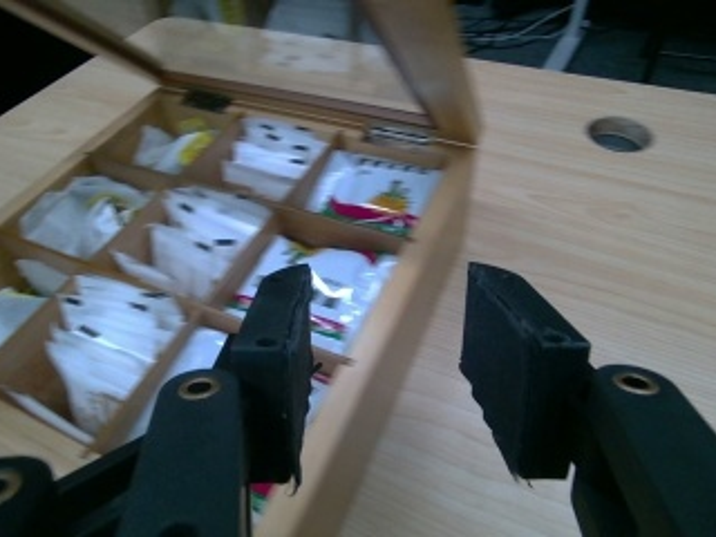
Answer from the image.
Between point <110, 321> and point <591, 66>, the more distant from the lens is point <591, 66>.
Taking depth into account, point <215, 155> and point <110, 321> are 12.6 cm apart.
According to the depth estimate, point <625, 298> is 28.7 cm from the camera.
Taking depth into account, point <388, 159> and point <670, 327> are 18.3 cm apart.
